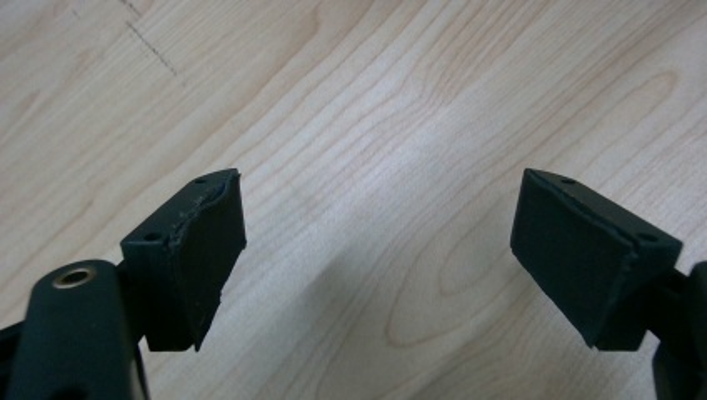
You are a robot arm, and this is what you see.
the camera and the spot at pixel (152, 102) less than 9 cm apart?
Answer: No.
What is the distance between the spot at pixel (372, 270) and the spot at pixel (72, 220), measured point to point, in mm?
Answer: 139 mm.
